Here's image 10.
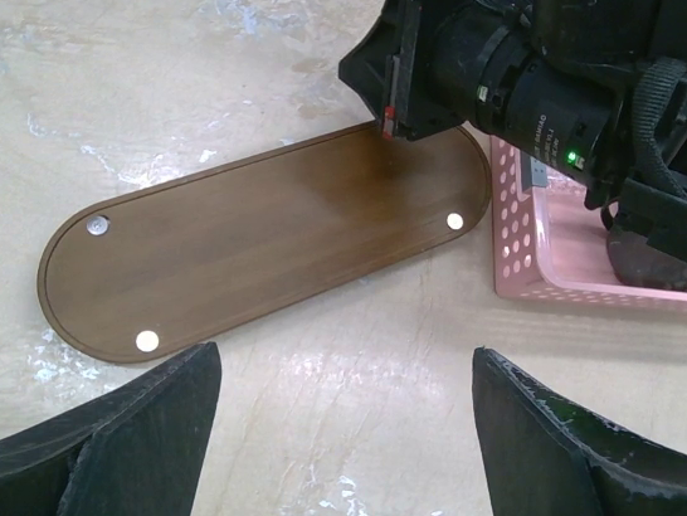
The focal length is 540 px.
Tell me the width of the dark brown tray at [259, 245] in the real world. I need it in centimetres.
Just about 10.2 centimeters.
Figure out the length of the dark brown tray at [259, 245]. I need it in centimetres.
About 31.0 centimeters.
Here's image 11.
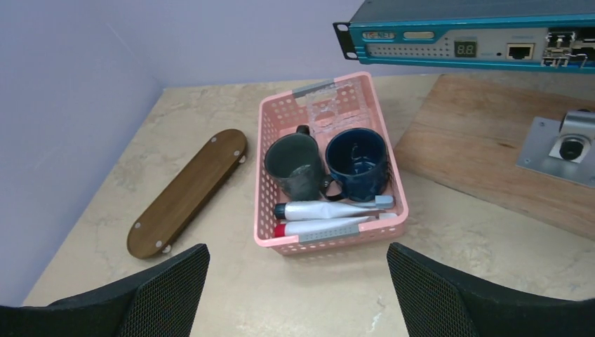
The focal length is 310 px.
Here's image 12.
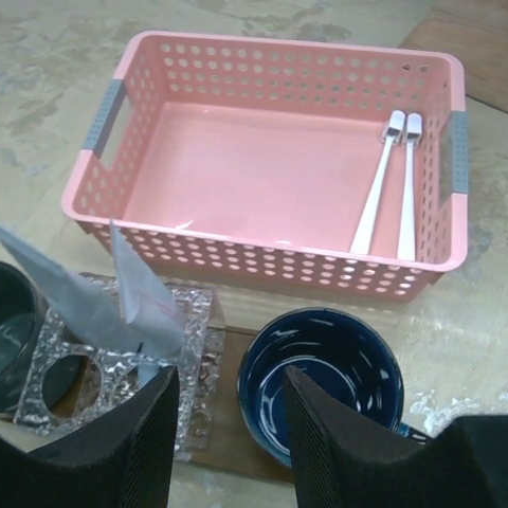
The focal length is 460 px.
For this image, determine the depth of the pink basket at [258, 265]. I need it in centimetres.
Roughly 36.5 centimeters.
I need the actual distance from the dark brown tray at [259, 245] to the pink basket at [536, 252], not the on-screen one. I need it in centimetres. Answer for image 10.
Around 17.5 centimeters.
